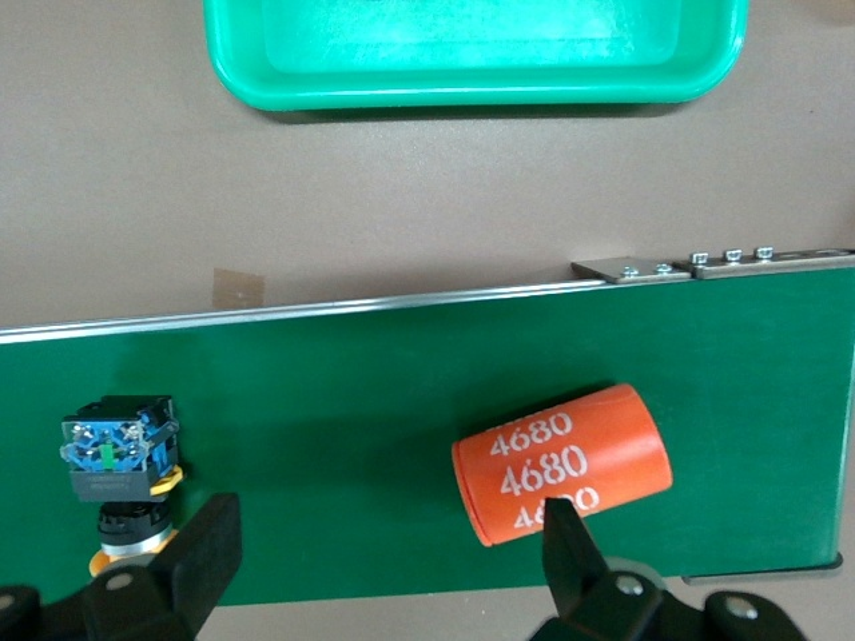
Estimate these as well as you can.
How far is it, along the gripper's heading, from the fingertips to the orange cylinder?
43 millimeters
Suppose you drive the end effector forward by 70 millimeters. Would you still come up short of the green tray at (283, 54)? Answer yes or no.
yes
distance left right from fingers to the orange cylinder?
right 76 millimeters
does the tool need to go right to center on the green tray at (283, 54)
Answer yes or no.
no
